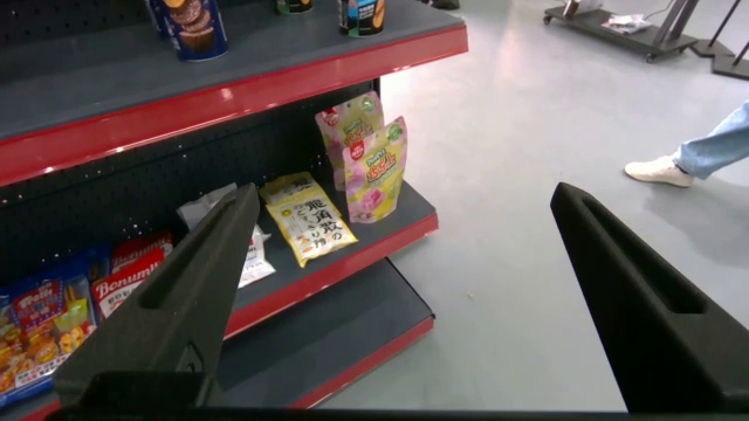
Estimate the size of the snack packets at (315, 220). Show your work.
Actual span ≈ 12.8 cm
Opposite edges: (285, 238), (336, 209)
Span in the image = √((336 − 285)² + (238 − 209)²) = 59 px
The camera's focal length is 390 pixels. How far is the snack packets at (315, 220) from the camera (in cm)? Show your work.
Distance from the camera = focal length × actual span / span in the image = 390 × 12.8 / 59 = 84.6 cm
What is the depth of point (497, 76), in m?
2.372
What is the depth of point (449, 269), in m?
1.373
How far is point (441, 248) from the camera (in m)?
1.438
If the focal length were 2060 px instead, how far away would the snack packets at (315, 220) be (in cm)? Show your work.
Distance from the camera = focal length × actual span / span in the image = 2060 × 12.8 / 59 = 446.9 cm
